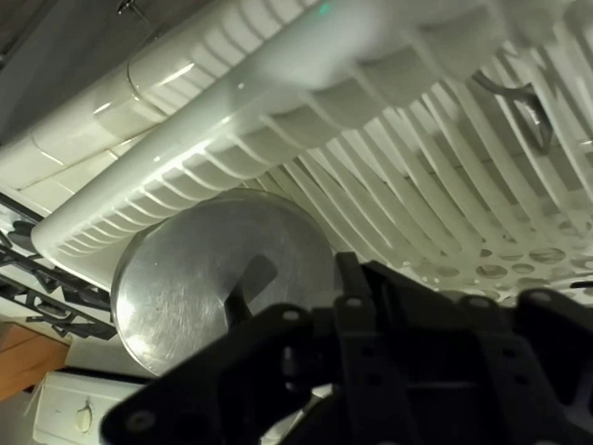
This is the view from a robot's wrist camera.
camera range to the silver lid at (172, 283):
0.292 m
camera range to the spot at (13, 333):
1.214 m
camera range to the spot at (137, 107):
0.308 m
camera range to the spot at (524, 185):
0.271 m
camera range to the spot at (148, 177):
0.175 m
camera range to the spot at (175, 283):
0.293 m
